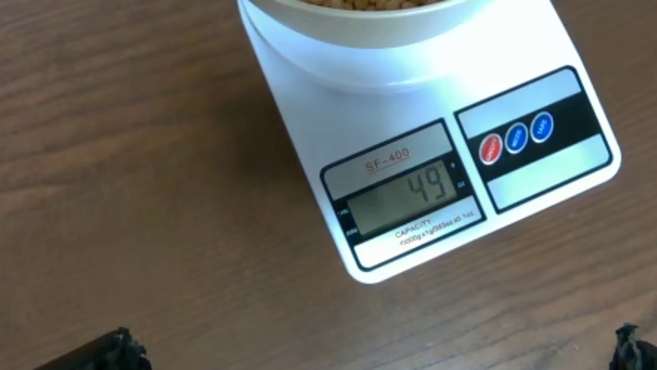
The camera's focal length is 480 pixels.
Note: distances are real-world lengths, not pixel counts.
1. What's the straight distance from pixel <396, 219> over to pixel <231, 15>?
5.9 in
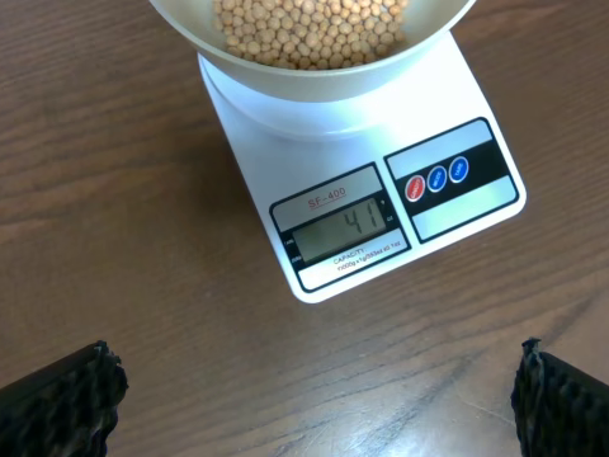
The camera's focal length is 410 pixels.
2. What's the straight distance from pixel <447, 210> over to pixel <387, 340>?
3.4 in
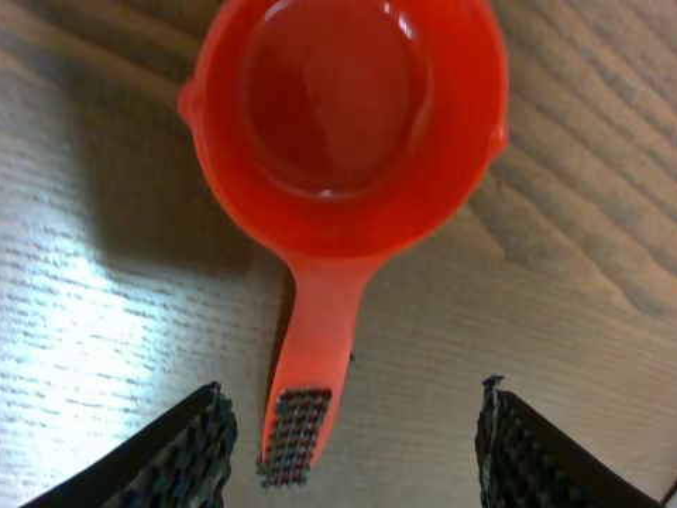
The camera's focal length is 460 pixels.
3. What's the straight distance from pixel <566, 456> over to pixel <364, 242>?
2.4 in
